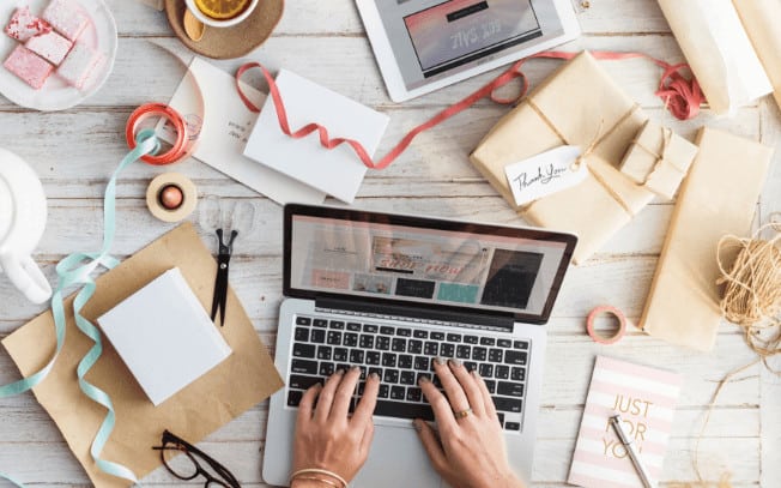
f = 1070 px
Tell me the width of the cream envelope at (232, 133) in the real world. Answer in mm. 106 mm
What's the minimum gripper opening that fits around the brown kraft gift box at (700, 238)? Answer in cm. 8.0 cm
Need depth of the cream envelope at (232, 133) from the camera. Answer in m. 1.245 m
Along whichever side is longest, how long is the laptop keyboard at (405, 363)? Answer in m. 0.269 m
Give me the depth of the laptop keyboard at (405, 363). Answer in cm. 123.1 cm
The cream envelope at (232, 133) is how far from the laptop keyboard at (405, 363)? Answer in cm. 33.3 cm
